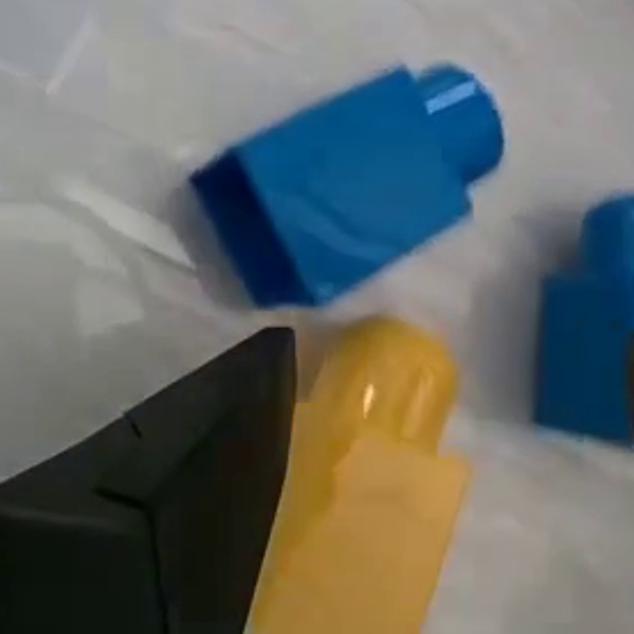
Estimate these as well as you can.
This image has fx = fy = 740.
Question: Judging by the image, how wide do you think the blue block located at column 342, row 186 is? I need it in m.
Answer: 0.030

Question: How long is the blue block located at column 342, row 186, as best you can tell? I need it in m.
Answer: 0.062

